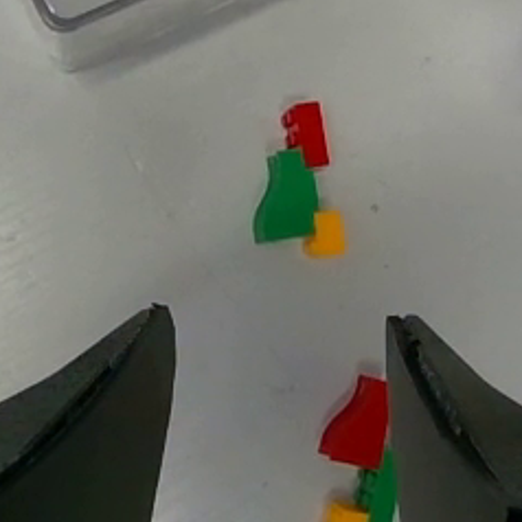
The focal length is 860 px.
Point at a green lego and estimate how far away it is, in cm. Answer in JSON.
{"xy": [286, 211], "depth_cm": 30.8}
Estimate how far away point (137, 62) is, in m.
0.312
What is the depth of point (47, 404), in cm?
9.9
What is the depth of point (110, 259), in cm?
30.4
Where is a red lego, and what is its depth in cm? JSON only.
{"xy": [354, 437], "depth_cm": 31.0}
